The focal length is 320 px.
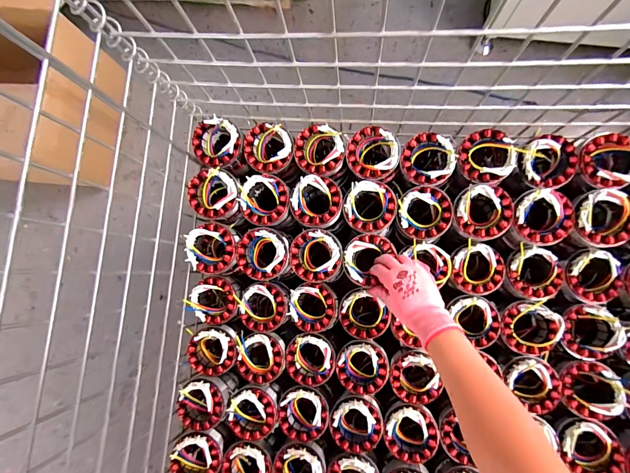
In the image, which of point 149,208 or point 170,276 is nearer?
point 149,208

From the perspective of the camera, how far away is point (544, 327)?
54.8 centimetres

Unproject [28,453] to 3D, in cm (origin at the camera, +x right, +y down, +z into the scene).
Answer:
(-27.6, 20.8, 31.1)

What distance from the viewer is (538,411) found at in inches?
20.22

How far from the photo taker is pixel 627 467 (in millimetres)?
488

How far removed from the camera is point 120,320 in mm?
415

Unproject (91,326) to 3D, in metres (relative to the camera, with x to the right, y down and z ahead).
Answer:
(-0.258, 0.104, 0.372)

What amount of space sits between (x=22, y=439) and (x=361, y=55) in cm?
115.1

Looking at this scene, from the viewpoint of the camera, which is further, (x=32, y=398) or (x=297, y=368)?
(x=297, y=368)

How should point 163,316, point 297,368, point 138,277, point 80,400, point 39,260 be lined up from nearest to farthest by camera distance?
point 39,260 < point 80,400 < point 138,277 < point 163,316 < point 297,368

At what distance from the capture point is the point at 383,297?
50.1 cm

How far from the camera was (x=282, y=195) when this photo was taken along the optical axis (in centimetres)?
54.6

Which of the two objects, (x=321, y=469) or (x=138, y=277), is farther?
(x=321, y=469)

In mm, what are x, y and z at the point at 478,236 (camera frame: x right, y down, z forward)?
(261, 0, 515)

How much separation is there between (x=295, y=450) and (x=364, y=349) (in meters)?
0.202

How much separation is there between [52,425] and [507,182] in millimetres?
730

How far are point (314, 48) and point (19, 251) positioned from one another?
1.017 metres

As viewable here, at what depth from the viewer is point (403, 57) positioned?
1.017 m

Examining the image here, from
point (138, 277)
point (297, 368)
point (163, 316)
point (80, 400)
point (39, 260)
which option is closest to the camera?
point (39, 260)

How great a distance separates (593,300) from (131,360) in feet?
2.335

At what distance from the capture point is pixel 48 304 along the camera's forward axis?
0.320m

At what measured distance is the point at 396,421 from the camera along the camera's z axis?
528 mm

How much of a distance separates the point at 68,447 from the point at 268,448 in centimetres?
32.7
